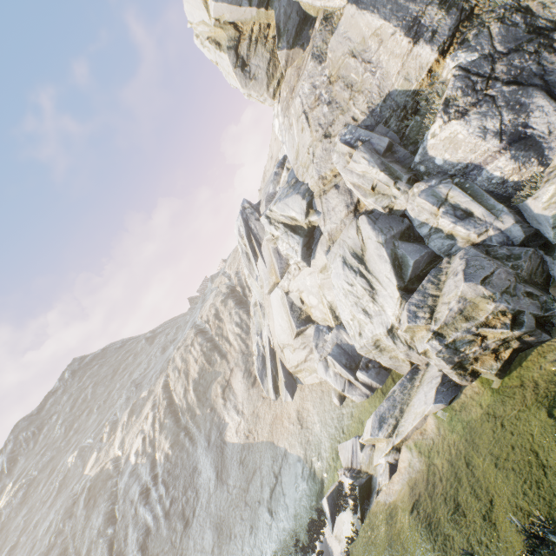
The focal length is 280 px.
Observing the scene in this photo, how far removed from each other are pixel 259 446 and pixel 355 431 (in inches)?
414

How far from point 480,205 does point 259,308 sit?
21.0 metres

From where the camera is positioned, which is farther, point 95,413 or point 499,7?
point 95,413

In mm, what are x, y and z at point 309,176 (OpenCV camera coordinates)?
(1829, -5836, 16031)

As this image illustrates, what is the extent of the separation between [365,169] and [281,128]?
1082 cm

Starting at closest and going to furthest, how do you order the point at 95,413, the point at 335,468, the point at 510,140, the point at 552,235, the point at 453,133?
1. the point at 552,235
2. the point at 510,140
3. the point at 453,133
4. the point at 335,468
5. the point at 95,413

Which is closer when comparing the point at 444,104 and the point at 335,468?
the point at 444,104

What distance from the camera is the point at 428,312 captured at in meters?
8.44

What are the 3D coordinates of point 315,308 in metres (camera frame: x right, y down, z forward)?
(2.36, 1.92, 17.34)

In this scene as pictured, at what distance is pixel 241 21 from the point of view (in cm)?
1593

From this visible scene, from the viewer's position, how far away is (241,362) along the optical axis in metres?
29.4

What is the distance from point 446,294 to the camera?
26.1ft

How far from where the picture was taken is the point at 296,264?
18.1 meters

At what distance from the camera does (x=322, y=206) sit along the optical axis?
15195 millimetres

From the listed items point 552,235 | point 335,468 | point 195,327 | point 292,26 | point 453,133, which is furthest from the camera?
point 195,327

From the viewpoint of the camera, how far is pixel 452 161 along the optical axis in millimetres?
9617

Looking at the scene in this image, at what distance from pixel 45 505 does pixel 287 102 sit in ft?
232

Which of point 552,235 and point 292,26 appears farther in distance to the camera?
point 292,26

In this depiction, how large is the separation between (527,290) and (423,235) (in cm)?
390

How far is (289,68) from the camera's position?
17281 mm

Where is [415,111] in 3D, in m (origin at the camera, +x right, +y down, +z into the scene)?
(5.39, -6.51, 10.88)

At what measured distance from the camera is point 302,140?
16203mm

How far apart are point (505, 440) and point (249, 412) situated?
20749mm
